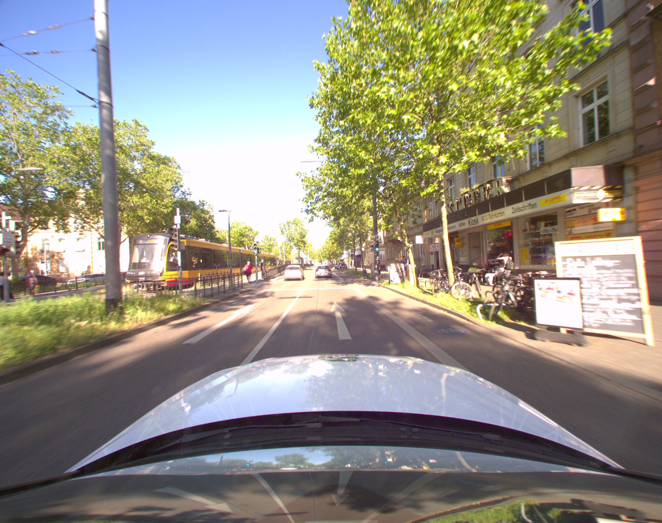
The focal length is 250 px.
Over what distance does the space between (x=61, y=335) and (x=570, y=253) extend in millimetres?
9821

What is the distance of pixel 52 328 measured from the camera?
4.64m

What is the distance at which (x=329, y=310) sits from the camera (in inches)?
311

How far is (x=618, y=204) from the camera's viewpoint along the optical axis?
8.38m

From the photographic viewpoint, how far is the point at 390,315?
7.02 meters

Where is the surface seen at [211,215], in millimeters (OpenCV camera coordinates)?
(-23703, -8370, 47358)

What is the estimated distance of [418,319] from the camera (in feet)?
20.9

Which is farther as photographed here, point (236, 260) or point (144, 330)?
point (236, 260)

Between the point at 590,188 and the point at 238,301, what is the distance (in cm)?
1317

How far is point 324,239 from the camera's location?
76.9 metres

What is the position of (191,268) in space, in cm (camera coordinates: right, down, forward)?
(-969, 54, 1670)

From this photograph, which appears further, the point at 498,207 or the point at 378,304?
the point at 498,207

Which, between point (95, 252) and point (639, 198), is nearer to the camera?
point (639, 198)

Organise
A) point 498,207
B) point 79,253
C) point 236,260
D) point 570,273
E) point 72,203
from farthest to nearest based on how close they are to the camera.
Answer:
1. point 79,253
2. point 72,203
3. point 236,260
4. point 498,207
5. point 570,273

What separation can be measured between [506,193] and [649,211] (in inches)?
163

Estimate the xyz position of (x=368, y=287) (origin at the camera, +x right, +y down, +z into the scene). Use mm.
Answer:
(1986, 1660, 14944)

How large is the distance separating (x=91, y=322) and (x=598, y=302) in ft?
31.9

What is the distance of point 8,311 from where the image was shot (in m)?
5.84

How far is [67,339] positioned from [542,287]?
8.76 m

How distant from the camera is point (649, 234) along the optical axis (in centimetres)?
748

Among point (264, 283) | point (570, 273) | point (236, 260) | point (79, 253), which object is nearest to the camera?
point (570, 273)

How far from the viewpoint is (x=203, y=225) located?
184 feet

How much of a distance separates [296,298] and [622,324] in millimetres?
9497
